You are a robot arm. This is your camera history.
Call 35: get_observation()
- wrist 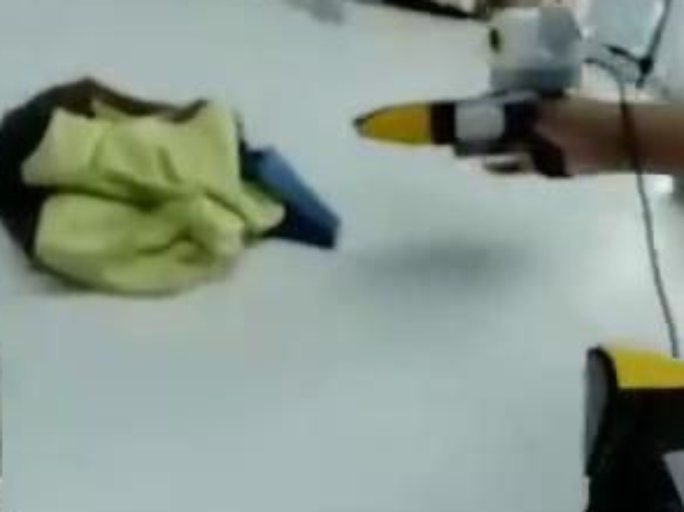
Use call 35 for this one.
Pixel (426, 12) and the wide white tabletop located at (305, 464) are 1.502 m apart.
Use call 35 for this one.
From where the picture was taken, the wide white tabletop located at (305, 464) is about 0.241 m away.
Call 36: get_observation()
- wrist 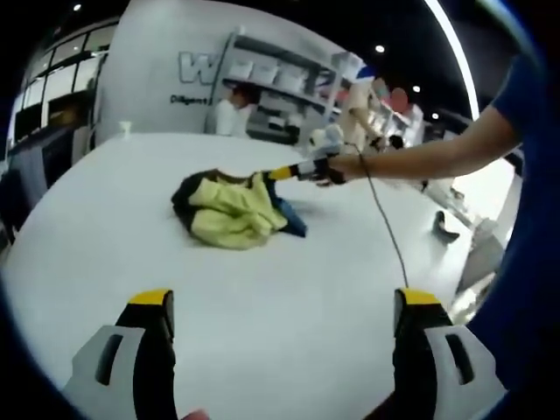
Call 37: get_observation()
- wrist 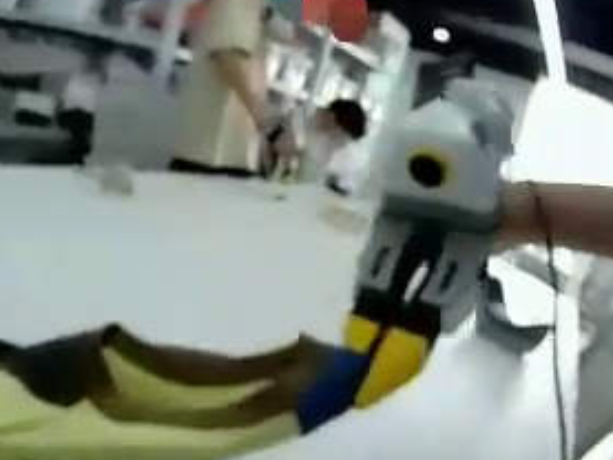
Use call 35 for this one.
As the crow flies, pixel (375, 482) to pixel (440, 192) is 0.332 m.
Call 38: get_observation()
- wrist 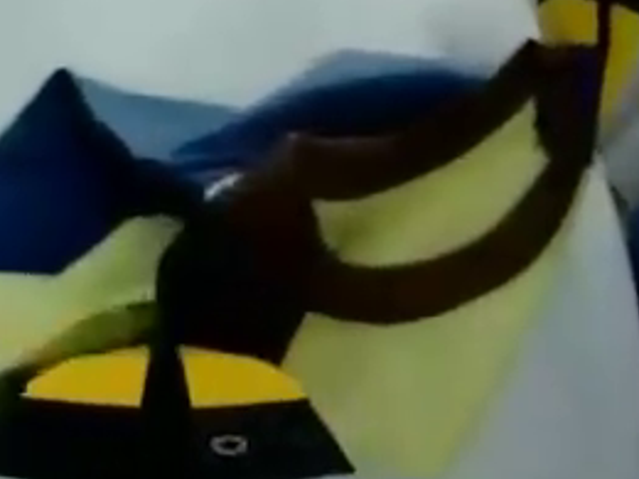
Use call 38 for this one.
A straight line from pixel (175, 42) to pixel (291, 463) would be 0.231 m long.
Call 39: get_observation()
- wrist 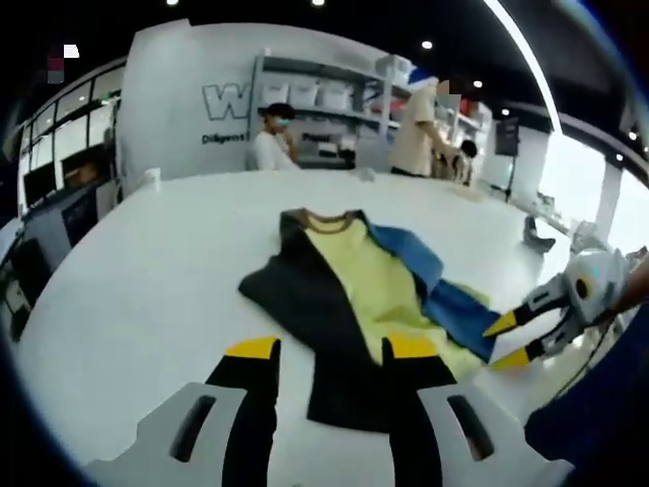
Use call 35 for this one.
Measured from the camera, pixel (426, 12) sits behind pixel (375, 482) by 1.186 m.
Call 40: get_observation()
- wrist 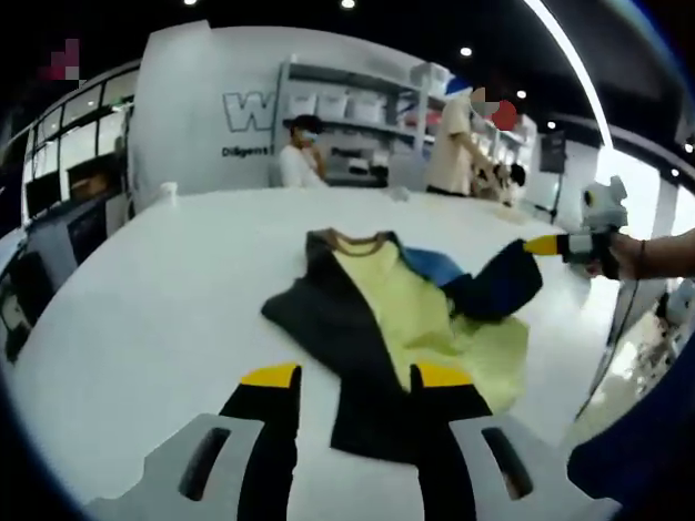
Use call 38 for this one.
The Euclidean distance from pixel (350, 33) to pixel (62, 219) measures 0.225 m.
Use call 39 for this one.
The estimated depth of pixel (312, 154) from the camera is 2.598 m.
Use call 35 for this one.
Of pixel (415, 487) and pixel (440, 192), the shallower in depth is pixel (415, 487).
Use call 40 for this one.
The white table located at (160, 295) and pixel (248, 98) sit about 2.679 m from each other.
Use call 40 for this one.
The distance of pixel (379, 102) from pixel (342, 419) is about 2.576 m.
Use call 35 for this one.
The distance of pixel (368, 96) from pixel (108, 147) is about 0.445 m.
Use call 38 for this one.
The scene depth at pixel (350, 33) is 0.319 m.
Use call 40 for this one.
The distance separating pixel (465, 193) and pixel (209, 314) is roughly 1.690 m.
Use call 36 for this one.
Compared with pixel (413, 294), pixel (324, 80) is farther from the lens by 2.514 m.
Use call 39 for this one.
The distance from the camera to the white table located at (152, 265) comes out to 0.271 m.
